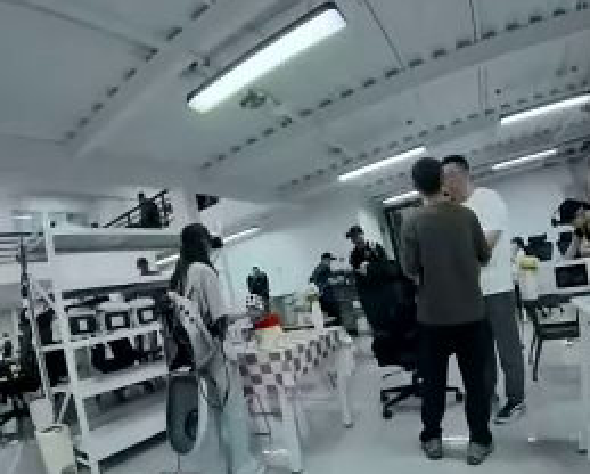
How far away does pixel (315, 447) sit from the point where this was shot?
Looking through the camera, pixel (315, 447) is about 204 centimetres away.
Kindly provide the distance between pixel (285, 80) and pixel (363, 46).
The straight-line distance between pixel (285, 80) and pixel (363, 46) is 70 centimetres.
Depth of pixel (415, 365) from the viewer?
Relative to the camera, pixel (415, 365) sits at a depth of 240 centimetres.
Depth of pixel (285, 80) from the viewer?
The distance between the camera and pixel (285, 80) comes out to 310 centimetres.
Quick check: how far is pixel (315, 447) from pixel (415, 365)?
A string stretched from pixel (315, 447) to pixel (415, 365) would measure 92 centimetres.
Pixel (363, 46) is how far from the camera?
The camera is separated from pixel (363, 46) by 288 centimetres.
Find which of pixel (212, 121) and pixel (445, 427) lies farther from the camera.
Between pixel (212, 121) and pixel (445, 427), the greater distance from the camera belongs to pixel (212, 121).
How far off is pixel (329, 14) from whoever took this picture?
From the lens, pixel (329, 14) is about 191 centimetres away.
